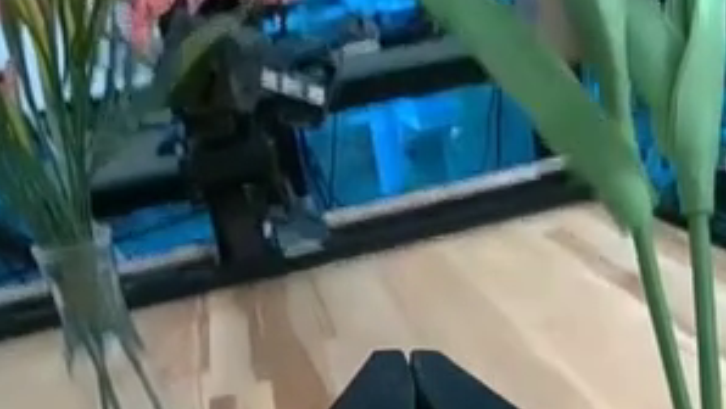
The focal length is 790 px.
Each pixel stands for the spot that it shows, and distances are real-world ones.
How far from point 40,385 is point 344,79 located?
62.9 centimetres

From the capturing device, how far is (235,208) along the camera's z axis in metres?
0.753

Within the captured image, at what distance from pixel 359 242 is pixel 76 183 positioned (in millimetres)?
390

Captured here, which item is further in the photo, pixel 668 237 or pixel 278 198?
pixel 278 198

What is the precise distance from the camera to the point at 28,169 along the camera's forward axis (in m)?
0.410

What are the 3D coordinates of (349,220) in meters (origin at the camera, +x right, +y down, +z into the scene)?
(-0.015, 0.018, 0.857)

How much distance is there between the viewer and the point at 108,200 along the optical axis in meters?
1.085

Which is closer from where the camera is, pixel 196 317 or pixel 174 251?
pixel 196 317

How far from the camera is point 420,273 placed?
2.294 feet

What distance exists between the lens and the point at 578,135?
0.184m

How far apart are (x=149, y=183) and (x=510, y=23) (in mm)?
958

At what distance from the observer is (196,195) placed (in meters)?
0.749

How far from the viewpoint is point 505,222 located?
0.790 m

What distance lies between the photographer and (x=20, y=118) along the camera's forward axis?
1.291ft

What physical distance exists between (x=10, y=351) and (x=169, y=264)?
176 mm

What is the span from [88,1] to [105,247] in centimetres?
15.0

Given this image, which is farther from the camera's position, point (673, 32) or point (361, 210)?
point (361, 210)

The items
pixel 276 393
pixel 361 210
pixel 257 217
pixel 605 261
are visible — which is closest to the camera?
pixel 276 393

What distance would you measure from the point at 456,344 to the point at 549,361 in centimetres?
7.2

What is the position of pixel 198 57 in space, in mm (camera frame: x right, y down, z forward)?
(-114, -101, 549)

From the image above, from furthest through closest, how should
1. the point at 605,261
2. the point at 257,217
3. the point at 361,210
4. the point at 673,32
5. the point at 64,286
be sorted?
the point at 361,210 > the point at 257,217 > the point at 605,261 > the point at 64,286 > the point at 673,32

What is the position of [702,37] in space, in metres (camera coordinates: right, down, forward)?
(0.086, -0.042, 0.206)

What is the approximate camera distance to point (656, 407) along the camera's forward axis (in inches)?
16.96
